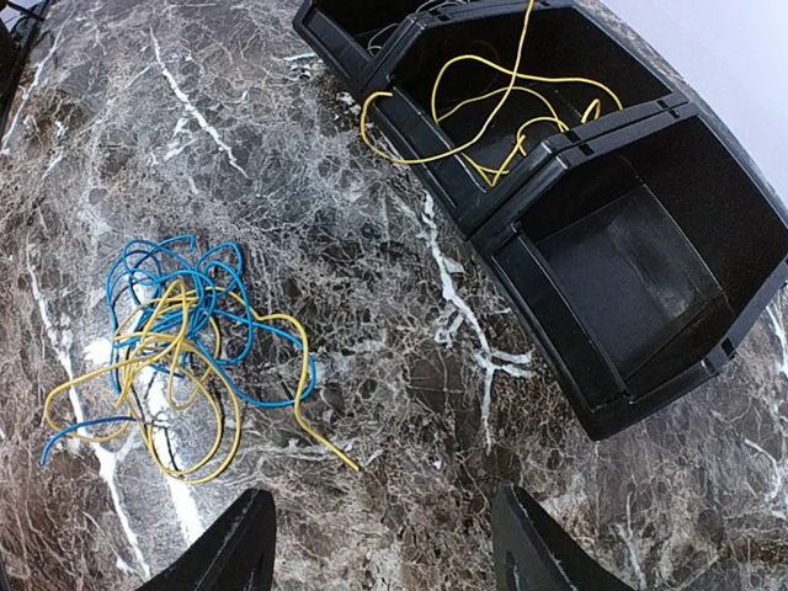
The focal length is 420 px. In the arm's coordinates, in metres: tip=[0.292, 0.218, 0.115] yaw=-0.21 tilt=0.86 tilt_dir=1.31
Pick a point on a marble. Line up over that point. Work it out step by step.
Marble: pixel (170, 117)
Spot straight below the gripper: (372, 490)
Gap right in the image ~ -0.162 m
Gap up in the image ~ 0.254 m
Image right, in the arm's axes = (cos(yaw), sin(yaw)) = (cos(-0.21), sin(-0.21)) = (0.978, -0.208)
Image up, in the arm's axes = (-sin(yaw), cos(yaw)) = (0.208, 0.978)
Move = gap right * image right + gap up * image up = -0.162 * (0.978, -0.208) + 0.254 * (0.208, 0.978) = (-0.106, 0.282) m
Target = tip + move = (0.292, 0.218) + (-0.106, 0.282) = (0.186, 0.500) m
Length of the move = sqrt((-0.106)**2 + 0.282**2) = 0.301 m
Lined up to begin with (within 0.02 m)? 0.301 >= 0.02, so no
